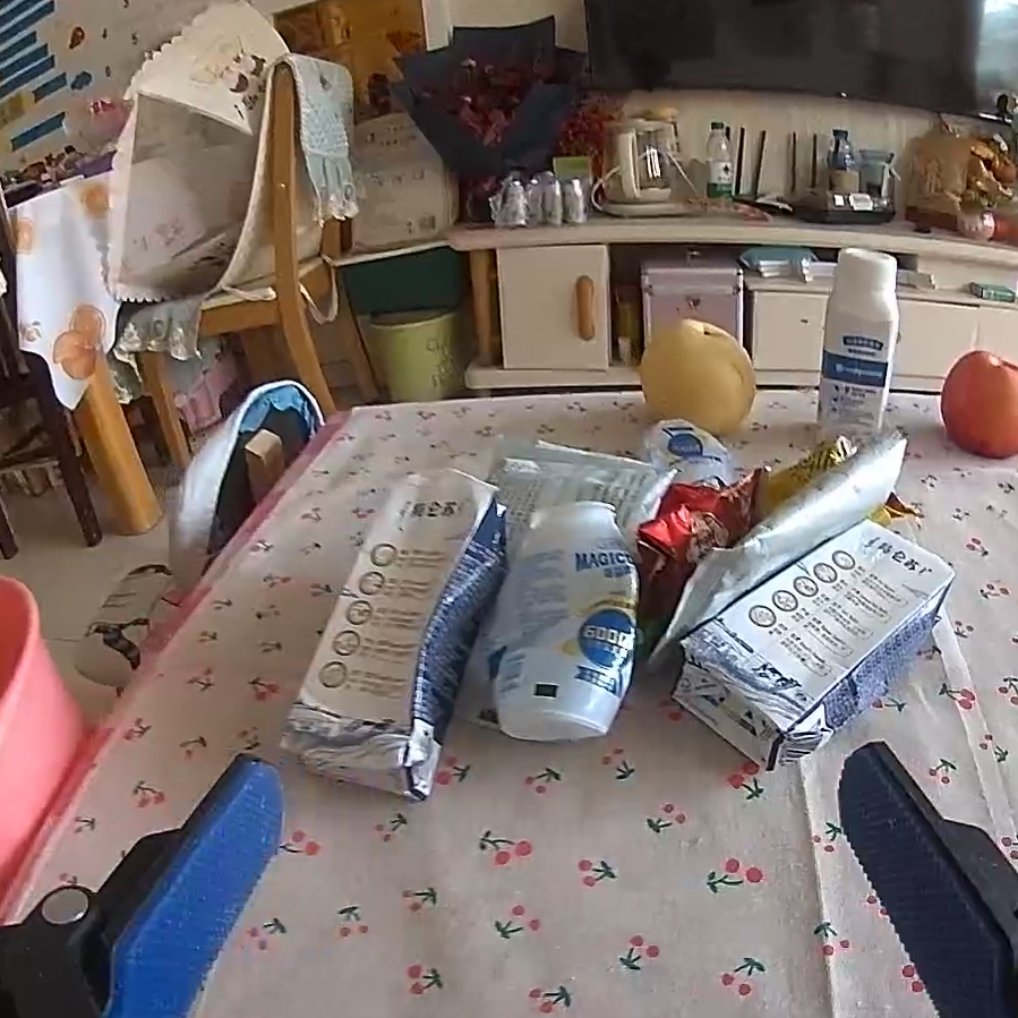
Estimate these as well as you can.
After rotating the picture half a turn, is the apple on the right or left of the pear?

left

Would a stick that only spans the distance from the camera to the red wrapper be long enough to touch the apple from the camera?

no

If every pixel's y were replaced by height minus y, which side would the pear land on, left or right?

right

To crop this photo so the apple is cut out but the white squashed bottle at (576, 639) stays in, which side should be trimmed: right or left?

right

Suppose both were swapped for identical balls at the same spots. Which ball would appear larger, the pear or the red wrapper?

the red wrapper

